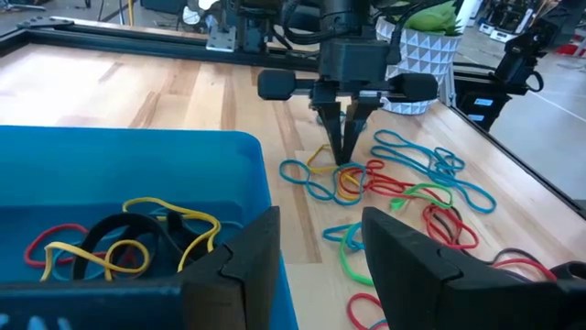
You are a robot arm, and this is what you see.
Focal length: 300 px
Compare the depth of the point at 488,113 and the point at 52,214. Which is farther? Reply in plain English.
The point at 488,113 is the farther one.

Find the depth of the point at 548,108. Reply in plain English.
I'd say 2968 millimetres.

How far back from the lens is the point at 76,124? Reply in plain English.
326 millimetres or so.

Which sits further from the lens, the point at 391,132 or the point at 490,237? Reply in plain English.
Farther: the point at 391,132

